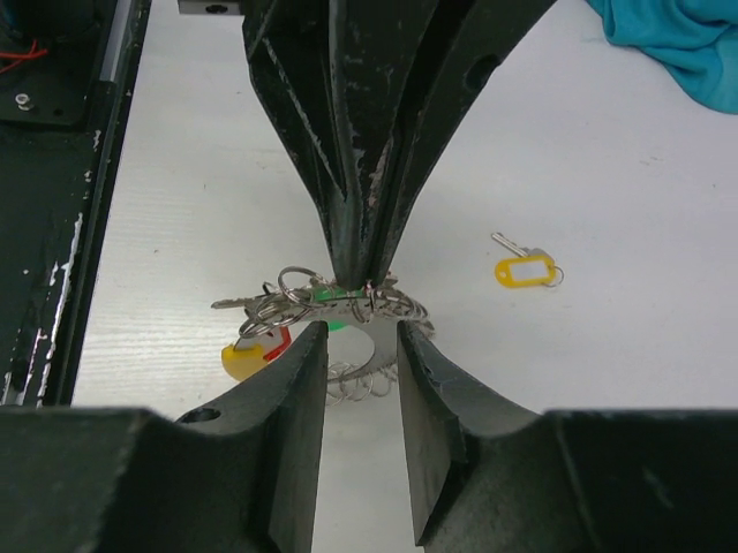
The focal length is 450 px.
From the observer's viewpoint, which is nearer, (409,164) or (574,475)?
(574,475)

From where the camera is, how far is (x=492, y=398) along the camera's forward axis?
8.5 centimetres

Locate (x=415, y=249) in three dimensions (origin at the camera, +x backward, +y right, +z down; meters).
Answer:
(-0.330, 0.034, -0.021)

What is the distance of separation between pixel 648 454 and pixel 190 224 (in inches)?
12.23

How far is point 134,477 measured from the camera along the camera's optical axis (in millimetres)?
32

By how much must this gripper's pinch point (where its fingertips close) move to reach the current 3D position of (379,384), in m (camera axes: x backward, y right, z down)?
(-0.136, 0.009, 0.050)

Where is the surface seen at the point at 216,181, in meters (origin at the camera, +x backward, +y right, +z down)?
(-0.322, -0.109, -0.069)

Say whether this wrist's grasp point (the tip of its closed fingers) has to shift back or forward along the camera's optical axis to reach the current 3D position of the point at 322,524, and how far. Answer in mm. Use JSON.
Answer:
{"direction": "forward", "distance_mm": 98}

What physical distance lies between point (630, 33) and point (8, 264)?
582 mm

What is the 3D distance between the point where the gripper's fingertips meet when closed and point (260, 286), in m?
0.163

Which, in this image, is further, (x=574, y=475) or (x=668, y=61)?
(x=668, y=61)

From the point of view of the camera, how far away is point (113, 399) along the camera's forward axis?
0.254 metres

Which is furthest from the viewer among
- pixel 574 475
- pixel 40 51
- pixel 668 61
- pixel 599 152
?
pixel 668 61

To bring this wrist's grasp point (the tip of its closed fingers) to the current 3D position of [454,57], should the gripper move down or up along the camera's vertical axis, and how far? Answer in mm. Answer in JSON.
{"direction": "up", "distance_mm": 62}

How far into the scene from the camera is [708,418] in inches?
1.37

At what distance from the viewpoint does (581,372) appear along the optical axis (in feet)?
1.033

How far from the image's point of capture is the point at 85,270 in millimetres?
279

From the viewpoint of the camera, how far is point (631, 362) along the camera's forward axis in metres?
0.326

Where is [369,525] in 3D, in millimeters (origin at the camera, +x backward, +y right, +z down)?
(-252, 0, 140)

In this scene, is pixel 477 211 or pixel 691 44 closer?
pixel 477 211

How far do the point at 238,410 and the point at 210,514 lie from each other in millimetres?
31

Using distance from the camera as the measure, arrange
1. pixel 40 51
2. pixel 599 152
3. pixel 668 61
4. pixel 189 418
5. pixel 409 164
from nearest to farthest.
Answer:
pixel 189 418
pixel 409 164
pixel 40 51
pixel 599 152
pixel 668 61

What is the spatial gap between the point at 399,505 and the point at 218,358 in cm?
13.8

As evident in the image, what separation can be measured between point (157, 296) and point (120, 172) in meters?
0.099

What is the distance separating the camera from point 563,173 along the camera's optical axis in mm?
387

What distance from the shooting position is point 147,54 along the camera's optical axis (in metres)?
0.356

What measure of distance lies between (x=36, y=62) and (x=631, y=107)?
512 millimetres
